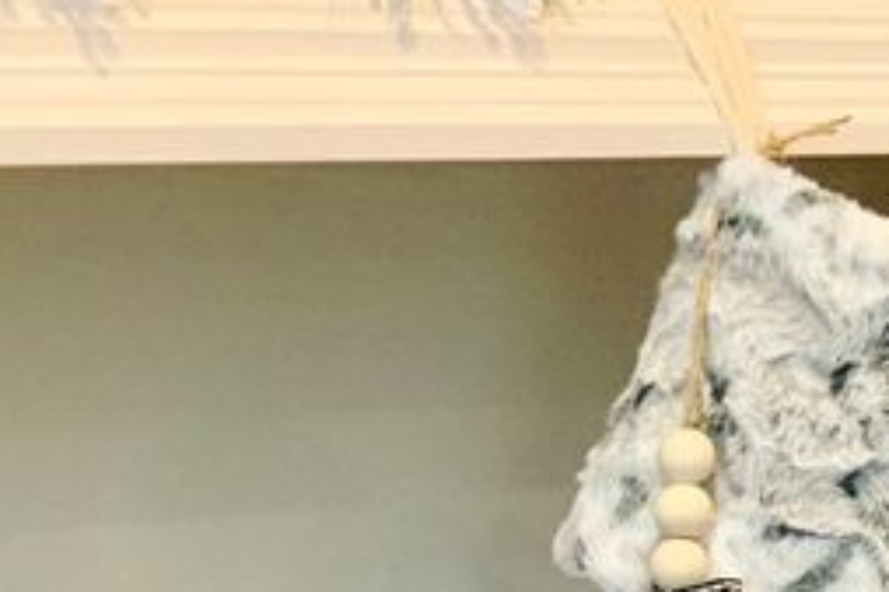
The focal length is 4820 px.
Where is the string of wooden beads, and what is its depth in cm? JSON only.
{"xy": [687, 471], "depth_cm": 153.9}
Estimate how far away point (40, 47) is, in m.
1.412
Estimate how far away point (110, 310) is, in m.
1.649
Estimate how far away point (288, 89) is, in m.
1.465
